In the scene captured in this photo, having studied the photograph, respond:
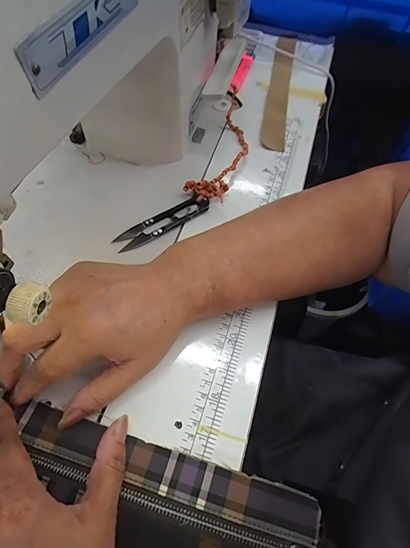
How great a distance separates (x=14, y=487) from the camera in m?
0.190

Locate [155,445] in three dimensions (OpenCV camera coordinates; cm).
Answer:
(-3.5, 12.2, 24.5)

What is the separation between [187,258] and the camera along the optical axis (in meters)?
0.266

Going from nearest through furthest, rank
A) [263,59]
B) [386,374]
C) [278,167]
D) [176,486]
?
[176,486], [278,167], [386,374], [263,59]

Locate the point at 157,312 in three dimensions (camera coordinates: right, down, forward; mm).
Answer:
(-34, 28, 248)

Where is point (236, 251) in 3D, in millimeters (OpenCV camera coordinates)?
(24, -17, 271)

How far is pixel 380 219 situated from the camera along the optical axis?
284 millimetres

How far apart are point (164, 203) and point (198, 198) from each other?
38 millimetres

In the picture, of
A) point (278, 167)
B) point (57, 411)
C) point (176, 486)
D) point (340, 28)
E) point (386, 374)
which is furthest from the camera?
point (340, 28)

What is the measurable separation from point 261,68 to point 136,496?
51.5 cm

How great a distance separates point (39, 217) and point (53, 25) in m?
0.218

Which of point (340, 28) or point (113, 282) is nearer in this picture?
point (113, 282)

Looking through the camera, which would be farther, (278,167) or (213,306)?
(278,167)

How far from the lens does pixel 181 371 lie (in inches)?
10.77

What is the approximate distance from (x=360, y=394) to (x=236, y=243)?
0.281 meters

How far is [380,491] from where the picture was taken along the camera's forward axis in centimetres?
23.3

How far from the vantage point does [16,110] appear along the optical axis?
0.152 metres

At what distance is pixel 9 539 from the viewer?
17.5 cm

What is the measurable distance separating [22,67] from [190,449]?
24.3 cm

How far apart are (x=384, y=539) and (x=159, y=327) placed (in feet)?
0.643

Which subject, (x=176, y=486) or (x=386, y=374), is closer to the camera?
(x=176, y=486)

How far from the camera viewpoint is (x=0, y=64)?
13.9cm

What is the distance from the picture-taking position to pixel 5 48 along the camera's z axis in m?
0.138
